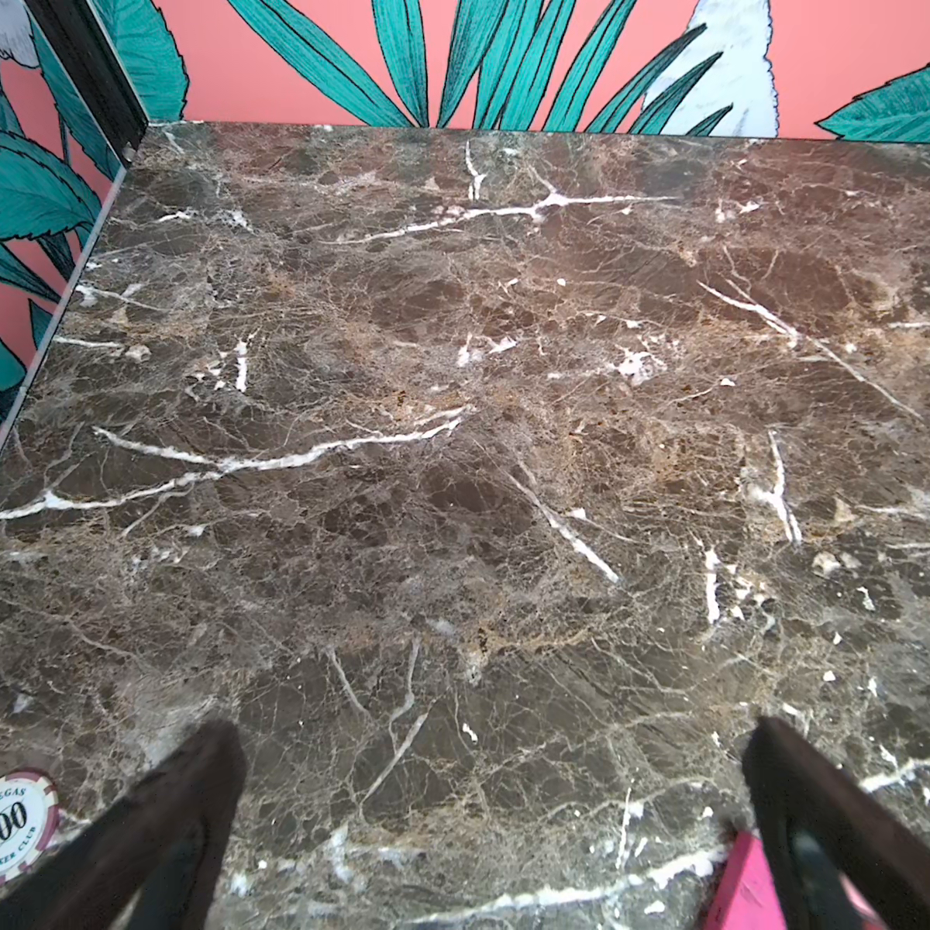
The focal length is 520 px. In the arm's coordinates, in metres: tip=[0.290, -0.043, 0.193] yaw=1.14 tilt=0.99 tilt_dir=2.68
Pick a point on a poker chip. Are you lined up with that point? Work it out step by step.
Poker chip: pixel (5, 818)
Where the gripper would land if lowered vertically: (473, 761)
Offset right in the picture ~ -0.209 m
Offset up in the picture ~ -0.022 m
Picture right, in the arm's axes = (cos(yaw), sin(yaw)) = (cos(1.14), sin(1.14)) = (0.418, 0.909)
Picture up, in the arm's axes = (-sin(yaw), cos(yaw)) = (-0.909, 0.418)
Move = offset right * picture right + offset up * picture up = -0.209 * (0.418, 0.909) + (-0.022) * (-0.909, 0.418) = (-0.067, -0.199) m
New position = tip + move = (0.290, -0.043) + (-0.067, -0.199) = (0.223, -0.242) m
Distance to move = sqrt((-0.067)**2 + (-0.199)**2) = 0.210 m
Lined up (within 0.02 m)? 0.210 >= 0.02, so no
